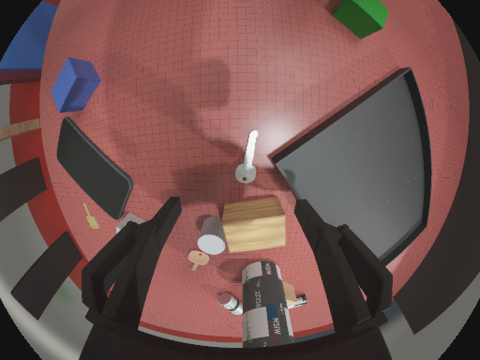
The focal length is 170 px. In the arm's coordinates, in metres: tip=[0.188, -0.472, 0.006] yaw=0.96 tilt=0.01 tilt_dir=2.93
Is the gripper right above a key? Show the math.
Key: at (247, 164)
Where the gripper would land: (238, 187)
Error right in the picture ≈ 0.008 m
Error up in the picture ≈ 0.024 m
Picture right, in the arm's axes = (cos(yaw), sin(yaw)) = (cos(0.96), sin(0.96)) = (0.574, 0.819)
Picture up, in the arm's axes = (-sin(yaw), cos(yaw)) = (-0.819, 0.574)
Move = error right * picture right + error up * picture up = 0.008 * (0.574, 0.819) + 0.024 * (-0.819, 0.574) = (-0.015, 0.020) m
Target = tip + move = (0.188, -0.472) + (-0.015, 0.020) = (0.173, -0.452) m
Distance to move = sqrt((-0.015)^2 + 0.020^2) = 0.025 m
Lined up (within 0.02 m)? 0.025 >= 0.02, so no
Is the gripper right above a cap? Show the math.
Cap: at (212, 236)
Where the gripper would land: (238, 187)
Error right in the picture ≈ -0.025 m
Error up in the picture ≈ -0.038 m
Picture right, in the arm's axes = (cos(yaw), sin(yaw)) = (cos(0.96), sin(0.96)) = (0.574, 0.819)
Picture up, in the arm's axes = (-sin(yaw), cos(yaw)) = (-0.819, 0.574)
Move = error right * picture right + error up * picture up = -0.025 * (0.574, 0.819) + (-0.038) * (-0.819, 0.574) = (0.017, -0.042) m
Target = tip + move = (0.188, -0.472) + (0.017, -0.042) = (0.205, -0.514) m
Distance to move = sqrt(0.017^2 + (-0.042)^2) = 0.045 m
Lined up (within 0.02 m)? 0.045 >= 0.02, so no
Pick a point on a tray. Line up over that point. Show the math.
Tray: at (368, 166)
Where the gripper would land: (238, 187)
Error right in the picture ≈ 0.149 m
Error up in the picture ≈ 0.028 m
Picture right, in the arm's axes = (cos(yaw), sin(yaw)) = (cos(0.96), sin(0.96)) = (0.574, 0.819)
Picture up, in the arm's axes = (-sin(yaw), cos(yaw)) = (-0.819, 0.574)
Move = error right * picture right + error up * picture up = 0.149 * (0.574, 0.819) + 0.028 * (-0.819, 0.574) = (0.063, 0.138) m
Target = tip + move = (0.188, -0.472) + (0.063, 0.138) = (0.251, -0.334) m
Distance to move = sqrt(0.063^2 + 0.138^2) = 0.152 m
Lined up before the move (within 0.02 m)? 0.152 >= 0.02, so no
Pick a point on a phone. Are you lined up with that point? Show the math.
Phone: at (93, 170)
Where the gripper would land: (238, 187)
Error right in the picture ≈ -0.180 m
Error up in the picture ≈ 0.020 m
Picture right, in the arm's axes = (cos(yaw), sin(yaw)) = (cos(0.96), sin(0.96)) = (0.574, 0.819)
Picture up, in the arm's axes = (-sin(yaw), cos(yaw)) = (-0.819, 0.574)
Move = error right * picture right + error up * picture up = -0.180 * (0.574, 0.819) + 0.020 * (-0.819, 0.574) = (-0.120, -0.136) m
Target = tip + move = (0.188, -0.472) + (-0.120, -0.136) = (0.068, -0.608) m
Distance to move = sqrt((-0.120)^2 + (-0.136)^2) = 0.181 m
Lined up (within 0.02 m)? 0.181 >= 0.02, so no
